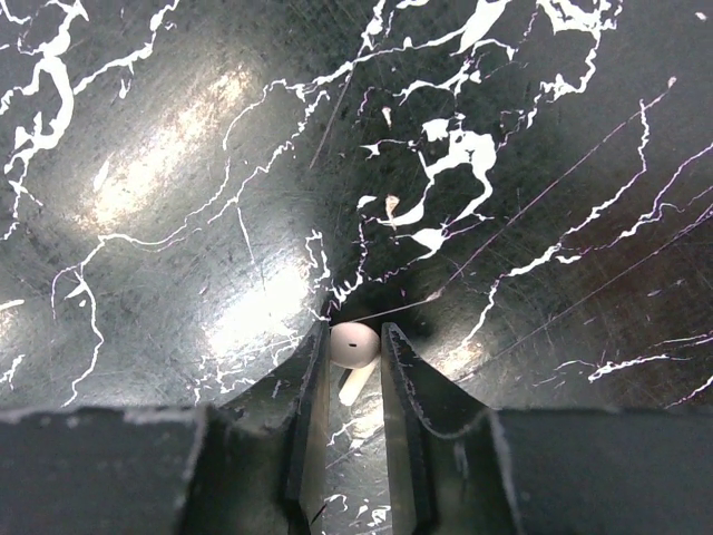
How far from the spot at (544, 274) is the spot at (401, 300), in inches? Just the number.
1.9

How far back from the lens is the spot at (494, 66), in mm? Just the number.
128

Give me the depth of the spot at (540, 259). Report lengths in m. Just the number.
0.144

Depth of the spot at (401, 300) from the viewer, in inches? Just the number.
5.9

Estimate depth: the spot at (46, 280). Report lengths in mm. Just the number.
151

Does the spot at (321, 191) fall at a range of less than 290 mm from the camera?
yes

